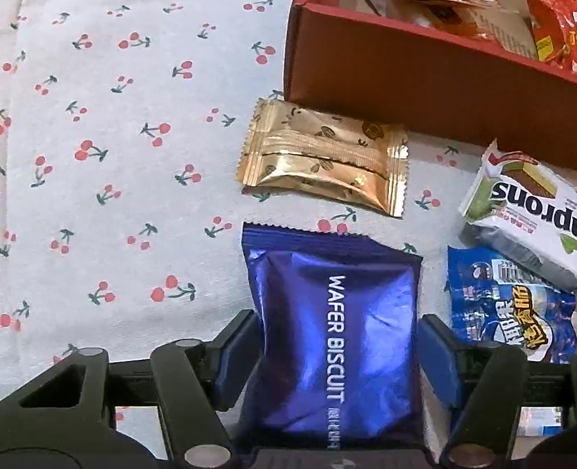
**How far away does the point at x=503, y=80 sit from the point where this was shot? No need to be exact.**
~17cm

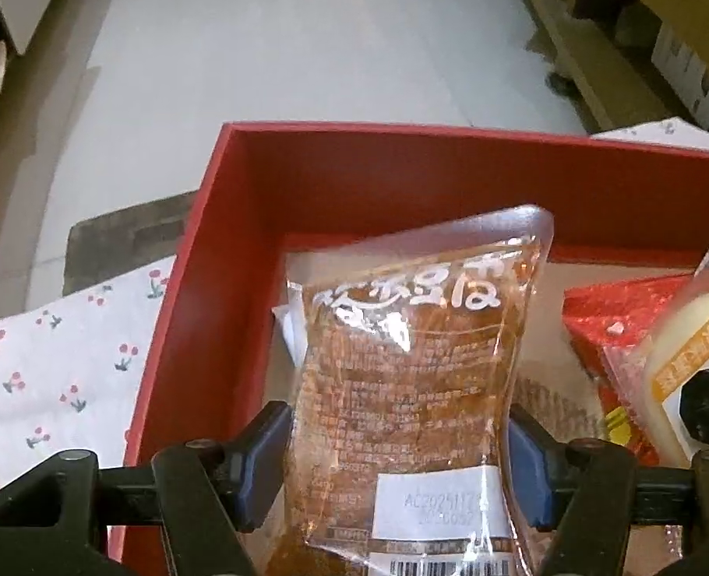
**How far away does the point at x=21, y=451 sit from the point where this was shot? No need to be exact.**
~22cm

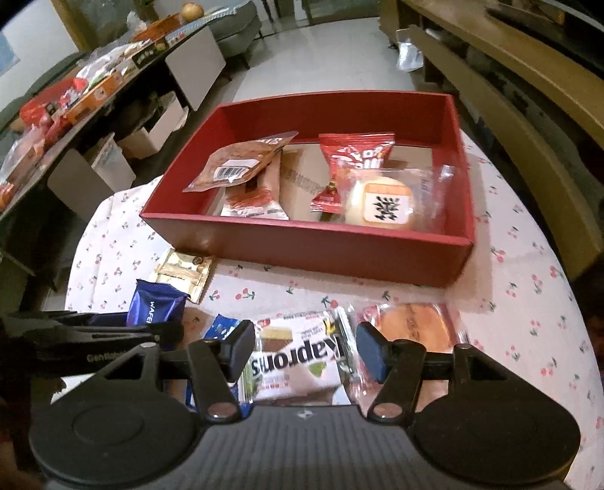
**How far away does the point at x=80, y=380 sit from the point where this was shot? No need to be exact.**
~25cm

